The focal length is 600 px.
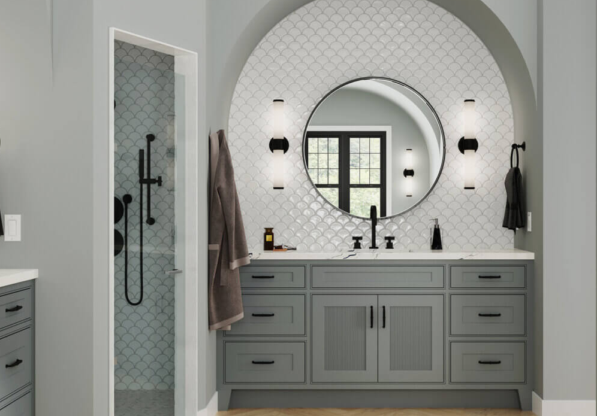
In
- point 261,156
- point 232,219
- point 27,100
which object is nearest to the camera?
point 27,100

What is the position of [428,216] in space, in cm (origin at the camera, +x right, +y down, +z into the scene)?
(95, 6, 432)

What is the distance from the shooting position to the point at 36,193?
2.97 meters

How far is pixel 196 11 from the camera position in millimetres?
3585

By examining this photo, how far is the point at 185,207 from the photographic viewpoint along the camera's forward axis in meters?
3.54

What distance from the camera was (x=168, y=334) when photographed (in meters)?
3.45

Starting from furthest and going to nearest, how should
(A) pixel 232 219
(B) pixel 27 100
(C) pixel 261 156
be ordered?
(C) pixel 261 156 > (A) pixel 232 219 > (B) pixel 27 100

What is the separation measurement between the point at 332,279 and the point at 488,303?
1035 mm

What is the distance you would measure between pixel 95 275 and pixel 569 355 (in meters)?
2.83

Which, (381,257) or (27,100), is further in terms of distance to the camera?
(381,257)

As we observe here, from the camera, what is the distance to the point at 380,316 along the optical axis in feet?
12.8

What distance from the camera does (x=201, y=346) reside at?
3603 mm

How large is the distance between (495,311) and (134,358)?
2241 mm

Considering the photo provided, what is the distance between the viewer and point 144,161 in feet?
11.0

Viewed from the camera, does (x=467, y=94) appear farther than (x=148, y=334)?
Yes

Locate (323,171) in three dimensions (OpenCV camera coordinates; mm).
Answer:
(183, -262, 4364)

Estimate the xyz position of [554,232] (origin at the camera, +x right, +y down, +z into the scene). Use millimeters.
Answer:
(1608, 154, 3695)

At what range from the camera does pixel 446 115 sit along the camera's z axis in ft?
14.1

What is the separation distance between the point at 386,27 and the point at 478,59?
70cm

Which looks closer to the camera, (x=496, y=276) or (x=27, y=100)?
(x=27, y=100)

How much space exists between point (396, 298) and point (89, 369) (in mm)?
1914

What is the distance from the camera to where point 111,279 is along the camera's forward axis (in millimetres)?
3051

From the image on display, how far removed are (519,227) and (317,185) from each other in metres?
1.44
